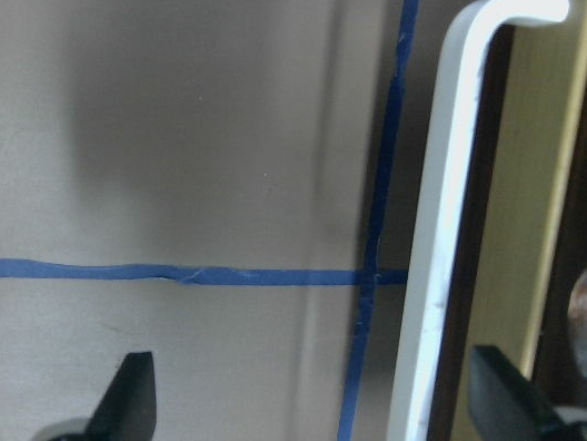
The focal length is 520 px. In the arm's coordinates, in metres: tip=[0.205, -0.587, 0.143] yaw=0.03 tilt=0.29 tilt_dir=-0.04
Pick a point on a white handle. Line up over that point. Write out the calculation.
White handle: pixel (520, 7)
Going straight down, the gripper lands at: (222, 246)
Gap right in the picture ≈ 0.082 m
Gap up in the picture ≈ 0.111 m
Picture right, in the arm's axes = (cos(yaw), sin(yaw)) = (cos(0.03), sin(0.03)) = (1.000, 0.030)
Picture up, in the arm's axes = (-sin(yaw), cos(yaw)) = (-0.030, 1.000)
Move = gap right * picture right + gap up * picture up = 0.082 * (1.000, 0.030) + 0.111 * (-0.030, 1.000) = (0.079, 0.113) m
Target = tip + move = (0.205, -0.587) + (0.079, 0.113) = (0.284, -0.474) m
Length of the move = sqrt(0.079^2 + 0.113^2) = 0.138 m
Lined up before the move (within 0.02 m)? 0.138 >= 0.02, so no
